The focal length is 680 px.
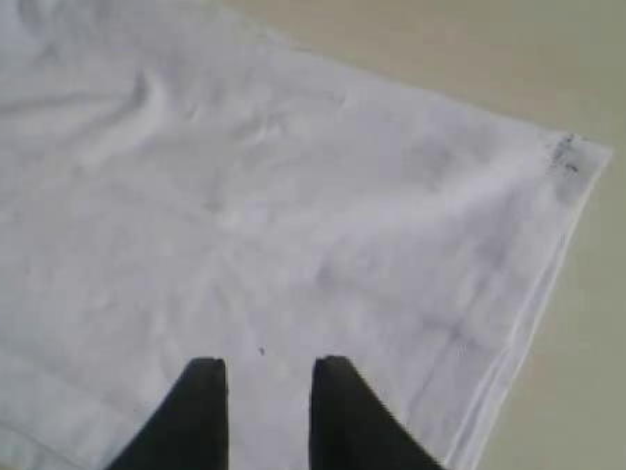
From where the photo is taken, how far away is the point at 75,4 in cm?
34.7

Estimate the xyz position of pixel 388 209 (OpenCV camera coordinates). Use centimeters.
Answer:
(3.6, -1.2, 32.9)

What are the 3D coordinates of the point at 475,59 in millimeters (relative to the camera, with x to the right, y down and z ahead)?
(81, -88, 349)

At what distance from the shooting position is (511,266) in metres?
0.325

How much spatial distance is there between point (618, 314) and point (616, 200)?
5.4 centimetres

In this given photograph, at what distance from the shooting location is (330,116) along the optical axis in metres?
0.339

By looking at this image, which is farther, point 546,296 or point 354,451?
point 546,296

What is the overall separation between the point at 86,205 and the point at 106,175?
0.017 m

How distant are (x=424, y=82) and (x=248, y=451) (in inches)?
7.67

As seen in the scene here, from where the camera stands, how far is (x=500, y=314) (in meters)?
0.320

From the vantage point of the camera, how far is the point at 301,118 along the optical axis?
1.107 ft

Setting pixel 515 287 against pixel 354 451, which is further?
pixel 515 287

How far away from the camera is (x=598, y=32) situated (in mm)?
355

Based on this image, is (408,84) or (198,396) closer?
(198,396)

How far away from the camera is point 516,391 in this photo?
31.3 centimetres

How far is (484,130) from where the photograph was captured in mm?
340

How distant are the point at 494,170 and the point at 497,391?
0.337 ft

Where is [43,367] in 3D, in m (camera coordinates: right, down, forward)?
(-0.122, 0.060, 0.307)

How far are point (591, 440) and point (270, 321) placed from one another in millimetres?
148

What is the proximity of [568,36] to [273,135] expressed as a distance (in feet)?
0.512

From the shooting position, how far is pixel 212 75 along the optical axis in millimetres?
341
